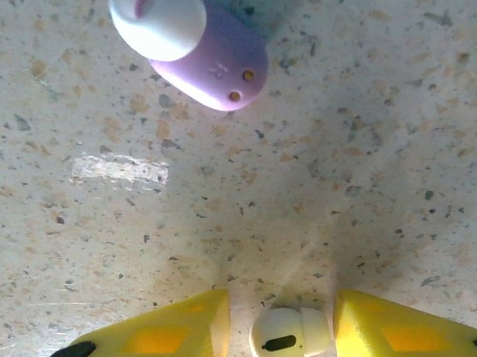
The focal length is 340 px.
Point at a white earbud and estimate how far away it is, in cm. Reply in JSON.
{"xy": [285, 335], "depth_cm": 8.7}
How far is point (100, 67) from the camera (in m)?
0.066
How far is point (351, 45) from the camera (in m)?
0.063
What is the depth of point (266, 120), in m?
0.071
